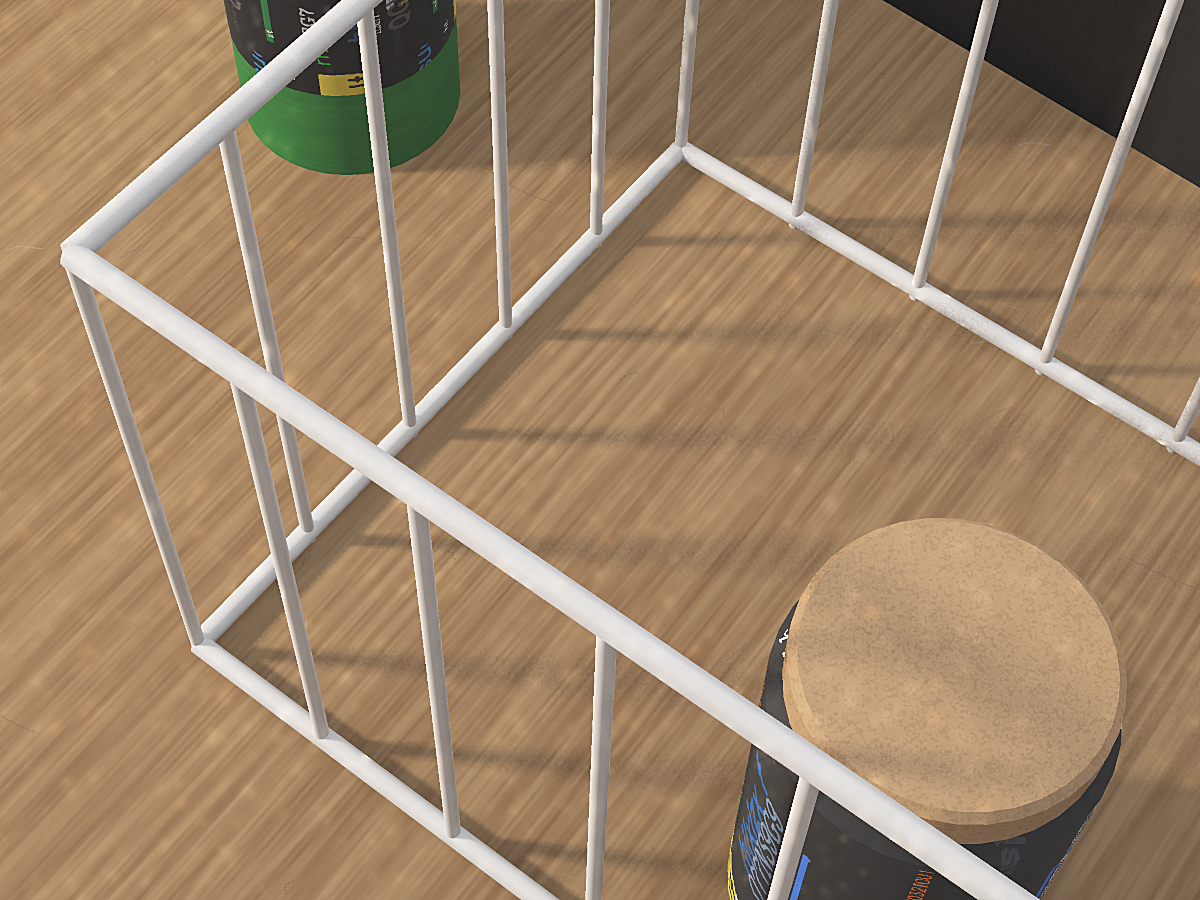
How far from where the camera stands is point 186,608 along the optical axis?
572mm

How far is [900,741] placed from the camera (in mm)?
433

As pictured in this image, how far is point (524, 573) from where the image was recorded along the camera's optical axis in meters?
0.396

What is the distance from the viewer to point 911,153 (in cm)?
70.5

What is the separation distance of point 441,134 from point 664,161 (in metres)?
0.079

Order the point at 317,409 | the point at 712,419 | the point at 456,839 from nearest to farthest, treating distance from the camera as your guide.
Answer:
the point at 317,409 → the point at 456,839 → the point at 712,419

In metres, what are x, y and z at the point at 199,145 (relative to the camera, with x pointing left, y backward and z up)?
(0.089, -0.451, 0.068)

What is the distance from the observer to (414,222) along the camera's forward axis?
685 millimetres

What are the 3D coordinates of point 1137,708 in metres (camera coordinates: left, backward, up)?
(-0.157, -0.595, -0.076)

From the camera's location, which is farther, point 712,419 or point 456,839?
point 712,419

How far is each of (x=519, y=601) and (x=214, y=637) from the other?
90mm

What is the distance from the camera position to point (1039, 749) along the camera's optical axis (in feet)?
1.421

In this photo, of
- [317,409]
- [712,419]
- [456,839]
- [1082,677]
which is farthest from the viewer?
[712,419]

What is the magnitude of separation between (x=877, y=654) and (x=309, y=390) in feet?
0.862

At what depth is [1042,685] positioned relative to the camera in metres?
0.441

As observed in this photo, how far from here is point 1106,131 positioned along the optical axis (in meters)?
0.712

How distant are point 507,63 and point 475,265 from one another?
0.090 metres

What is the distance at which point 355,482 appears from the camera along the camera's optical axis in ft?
2.042

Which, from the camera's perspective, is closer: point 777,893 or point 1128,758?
point 777,893

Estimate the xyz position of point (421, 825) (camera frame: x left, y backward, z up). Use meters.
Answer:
(0.050, -0.571, -0.105)

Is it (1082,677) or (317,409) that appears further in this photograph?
(1082,677)

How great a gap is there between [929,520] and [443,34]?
28.6 cm

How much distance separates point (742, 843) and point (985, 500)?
0.163m
